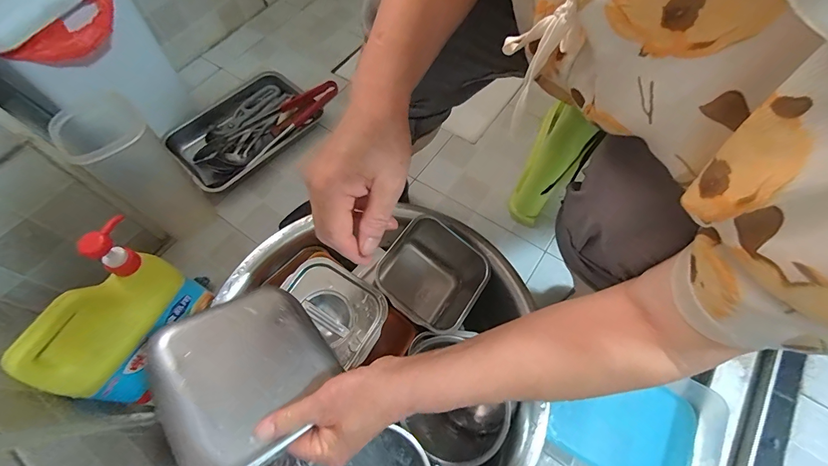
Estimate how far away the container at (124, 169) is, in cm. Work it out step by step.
Edge pixels: (72, 105), (198, 232)
Real size ≈ 30.6 cm
Size in pixels = √((198 − 72)² + (232 − 105)²) = 179 px
Focal length ≈ 380 px
Distance from the camera = focal length × real size ÷ size in pixels = 380 × 30.6 ÷ 179 = 65.0 cm
